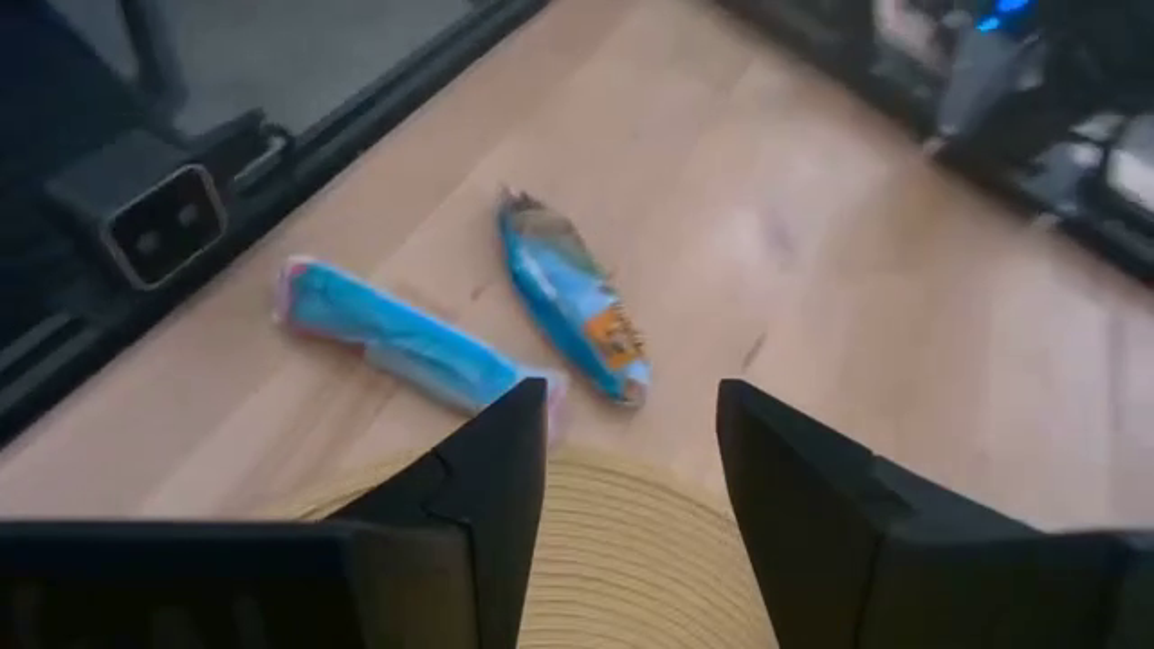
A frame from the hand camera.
**Question:** Is the breadth of the snack wrapper near (559,276) smaller than 2 centimetres? Reply YES or NO.
**Answer:** NO

**Question:** Along whichever side is longest, how long is the snack wrapper near (559,276)? Tell me briefly.
**Answer:** Approximately 12.1 centimetres.

